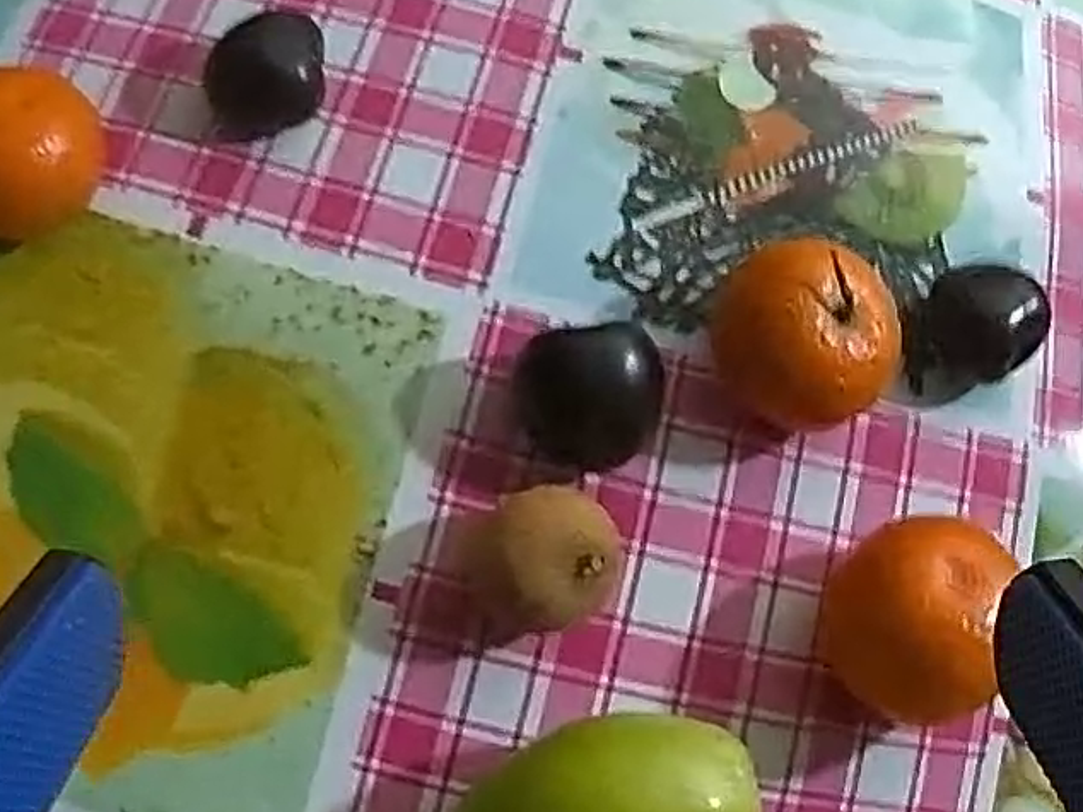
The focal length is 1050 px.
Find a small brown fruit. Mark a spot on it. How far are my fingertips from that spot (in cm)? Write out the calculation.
Where the fingertips would meet: at (548, 524), depth ≈ 13.1 cm
Small brown fruit: at (537, 563), depth ≈ 17.0 cm
Forward = object depth − fingertip depth = 17.0 − 13.1 = 3.9 cm
Right of the fingertips ≈ -0.2 cm
Down from the fingertips ≈ 1.7 cm
Straight-line distance = √(forward² + right² + down²) = √(3.9² + (-0.2)² + 1.7²) = 4.3 cm
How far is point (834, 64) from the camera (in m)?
0.247
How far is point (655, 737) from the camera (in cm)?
15.4
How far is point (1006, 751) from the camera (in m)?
0.186
